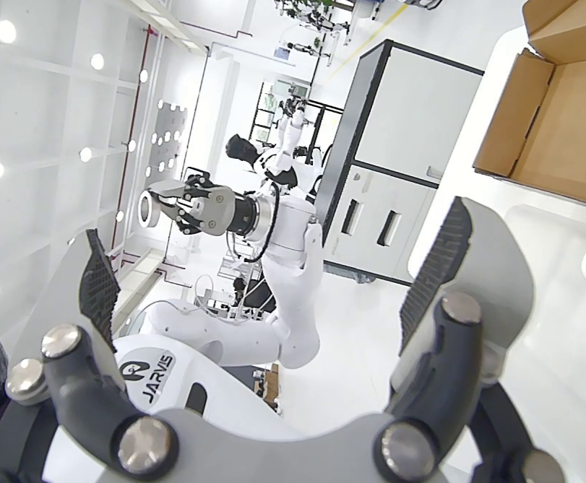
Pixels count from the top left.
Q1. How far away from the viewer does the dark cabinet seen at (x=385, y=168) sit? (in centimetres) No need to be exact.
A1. 112 cm, roughly.

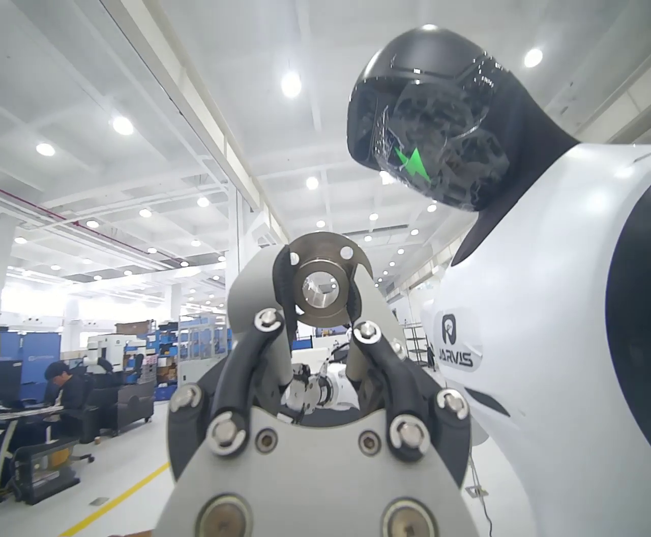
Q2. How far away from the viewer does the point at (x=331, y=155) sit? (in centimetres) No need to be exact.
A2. 429 cm, roughly.

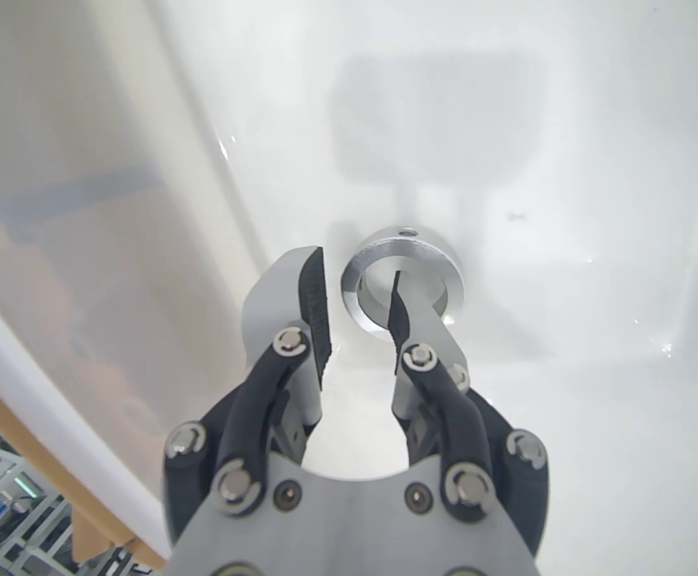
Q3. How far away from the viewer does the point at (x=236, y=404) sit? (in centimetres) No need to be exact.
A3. 7 cm, roughly.

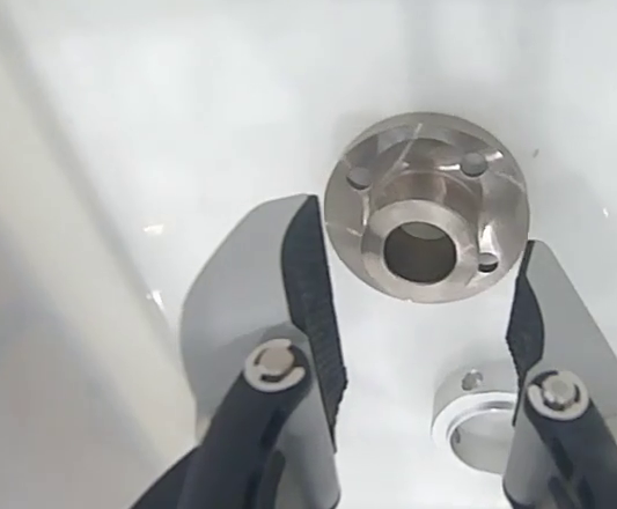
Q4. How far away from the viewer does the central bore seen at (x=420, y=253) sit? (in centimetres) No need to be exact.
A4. 13 cm, roughly.

